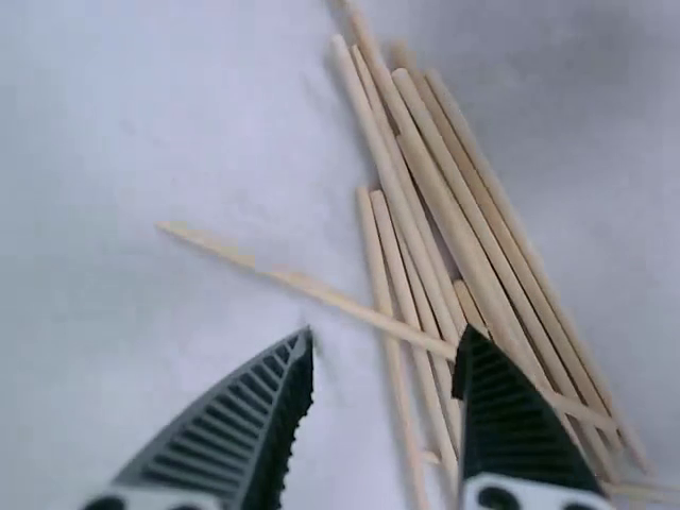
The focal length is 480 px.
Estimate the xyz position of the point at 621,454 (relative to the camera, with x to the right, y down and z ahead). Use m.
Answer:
(0.122, 0.085, 0.201)

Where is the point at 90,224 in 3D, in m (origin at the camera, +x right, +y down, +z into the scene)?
(-0.088, -0.009, 0.178)

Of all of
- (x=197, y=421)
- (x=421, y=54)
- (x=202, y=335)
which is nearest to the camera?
(x=197, y=421)

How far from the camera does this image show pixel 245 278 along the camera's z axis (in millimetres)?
183

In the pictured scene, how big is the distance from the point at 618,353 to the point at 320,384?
0.385ft

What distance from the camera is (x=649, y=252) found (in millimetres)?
173

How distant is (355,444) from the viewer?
0.682 ft

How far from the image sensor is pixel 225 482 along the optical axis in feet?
0.275

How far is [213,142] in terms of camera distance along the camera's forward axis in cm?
16.6

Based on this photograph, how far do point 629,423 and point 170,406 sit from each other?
190mm

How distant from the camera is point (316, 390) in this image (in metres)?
0.199

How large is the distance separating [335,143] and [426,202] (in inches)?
1.49

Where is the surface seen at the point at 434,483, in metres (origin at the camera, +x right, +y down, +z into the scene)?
(0.046, 0.102, 0.212)

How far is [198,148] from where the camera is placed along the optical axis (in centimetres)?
16.7

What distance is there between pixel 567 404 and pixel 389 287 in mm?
85

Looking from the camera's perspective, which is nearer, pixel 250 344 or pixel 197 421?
pixel 197 421

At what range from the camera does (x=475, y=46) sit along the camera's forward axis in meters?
0.153

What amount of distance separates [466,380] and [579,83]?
10.5 centimetres

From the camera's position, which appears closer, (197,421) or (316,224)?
(197,421)

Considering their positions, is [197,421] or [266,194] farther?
[266,194]

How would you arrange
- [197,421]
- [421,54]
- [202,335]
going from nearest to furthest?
[197,421], [421,54], [202,335]

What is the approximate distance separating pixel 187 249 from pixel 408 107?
94 millimetres

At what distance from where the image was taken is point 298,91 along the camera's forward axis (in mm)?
159
